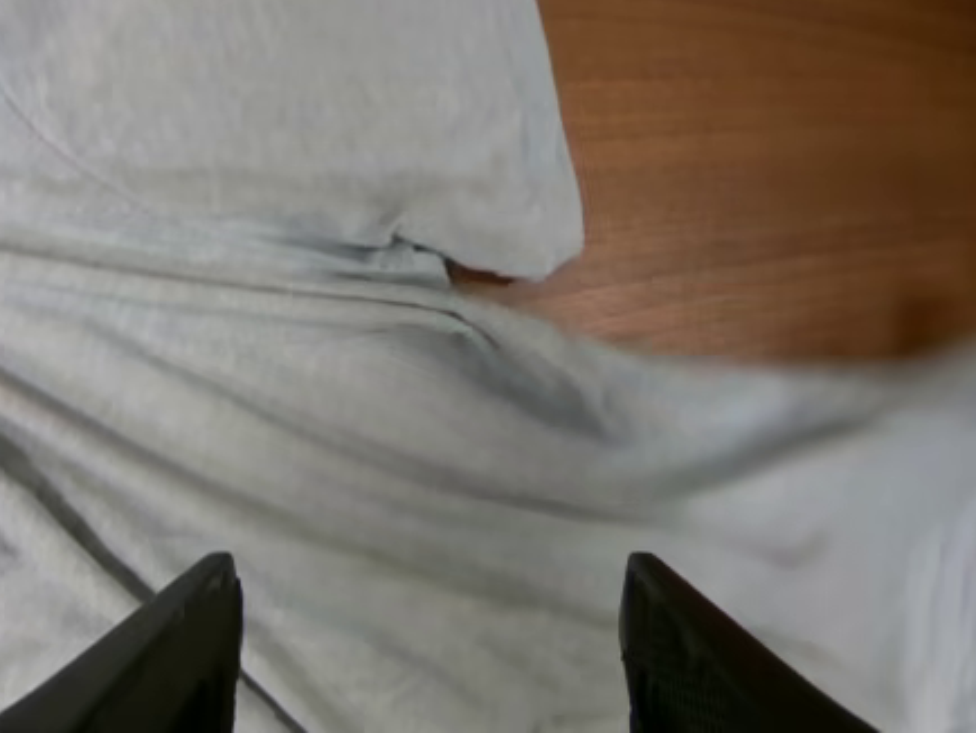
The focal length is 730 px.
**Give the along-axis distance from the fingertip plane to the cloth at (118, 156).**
Looks like 16.0cm.

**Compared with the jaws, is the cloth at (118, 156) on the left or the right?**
I'd say left.

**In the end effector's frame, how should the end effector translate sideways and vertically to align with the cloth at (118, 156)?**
Move 10.1cm left and 2.0cm up.

